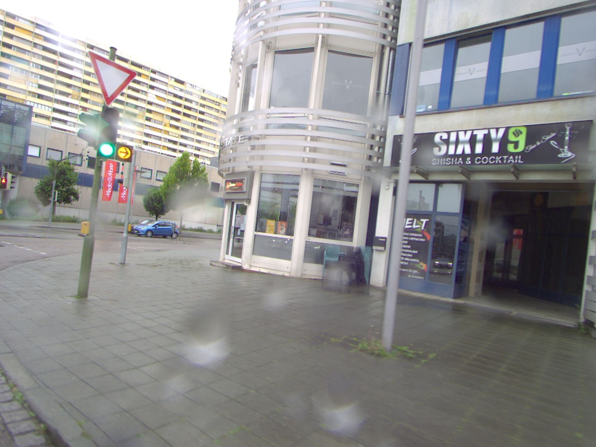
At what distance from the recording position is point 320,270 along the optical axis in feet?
38.5

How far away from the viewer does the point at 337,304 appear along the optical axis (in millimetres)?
7776

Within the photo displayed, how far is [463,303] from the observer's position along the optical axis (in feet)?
30.4

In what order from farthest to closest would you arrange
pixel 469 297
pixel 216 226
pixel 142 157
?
pixel 216 226, pixel 142 157, pixel 469 297

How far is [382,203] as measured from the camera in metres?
11.1

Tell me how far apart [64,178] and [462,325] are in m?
46.9

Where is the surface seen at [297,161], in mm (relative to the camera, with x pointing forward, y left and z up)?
(11833, 26, 1907)

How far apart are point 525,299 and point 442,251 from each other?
462 cm

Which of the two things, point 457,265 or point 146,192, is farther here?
point 146,192

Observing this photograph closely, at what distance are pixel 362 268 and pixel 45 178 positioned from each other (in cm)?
4478

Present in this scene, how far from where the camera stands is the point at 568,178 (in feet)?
27.8

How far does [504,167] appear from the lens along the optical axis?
9249 millimetres

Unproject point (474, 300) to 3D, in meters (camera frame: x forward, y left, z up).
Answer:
(10.36, -4.91, -2.07)

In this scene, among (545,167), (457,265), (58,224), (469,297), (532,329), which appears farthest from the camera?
(58,224)

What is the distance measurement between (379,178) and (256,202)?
4.02m

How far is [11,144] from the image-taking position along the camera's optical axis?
38.3 meters

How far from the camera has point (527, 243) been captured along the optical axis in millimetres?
13866

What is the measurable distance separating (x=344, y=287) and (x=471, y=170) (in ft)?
15.6

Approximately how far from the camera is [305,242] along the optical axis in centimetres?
1162

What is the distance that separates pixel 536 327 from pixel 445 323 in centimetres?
200

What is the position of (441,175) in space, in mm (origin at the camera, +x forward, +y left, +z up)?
(10157, -3899, 1252)

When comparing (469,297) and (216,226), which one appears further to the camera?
(216,226)
